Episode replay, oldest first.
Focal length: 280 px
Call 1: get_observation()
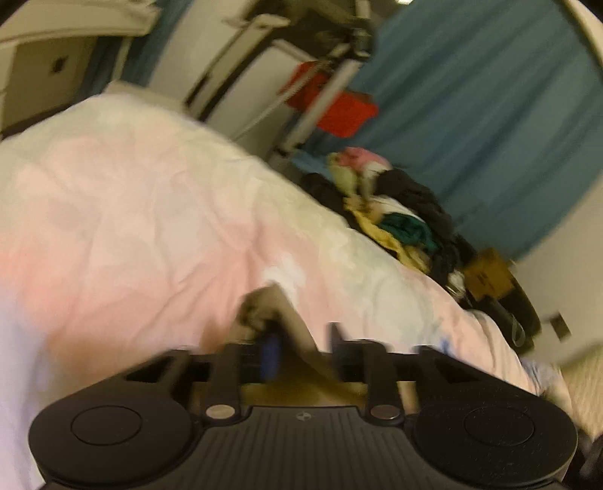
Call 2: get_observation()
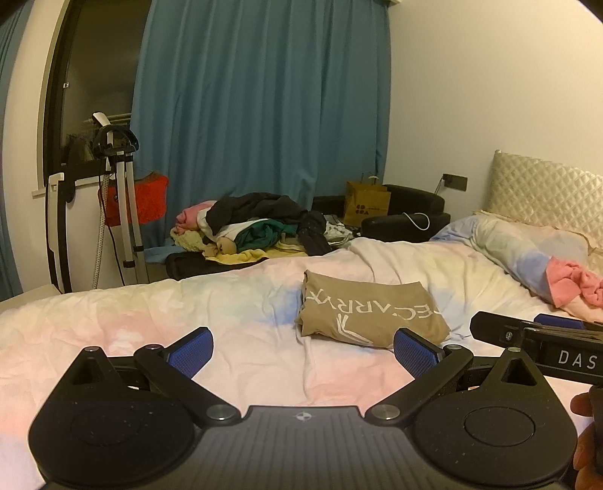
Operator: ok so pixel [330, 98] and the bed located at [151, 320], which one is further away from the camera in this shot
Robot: Pixel [330, 98]
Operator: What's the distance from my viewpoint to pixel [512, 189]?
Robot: 114.3 centimetres
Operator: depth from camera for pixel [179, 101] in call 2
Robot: 128.4 centimetres
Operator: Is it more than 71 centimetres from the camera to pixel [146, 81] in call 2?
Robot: Yes
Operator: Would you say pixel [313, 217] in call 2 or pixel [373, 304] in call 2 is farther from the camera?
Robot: Pixel [313, 217] in call 2
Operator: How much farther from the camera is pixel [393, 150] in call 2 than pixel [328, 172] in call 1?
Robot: 76.6 centimetres
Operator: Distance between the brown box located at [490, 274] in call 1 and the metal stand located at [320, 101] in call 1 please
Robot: 140.2 centimetres
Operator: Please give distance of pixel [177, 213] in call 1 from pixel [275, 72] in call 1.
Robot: 131.9 centimetres
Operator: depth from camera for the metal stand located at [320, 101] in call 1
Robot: 80.7 centimetres
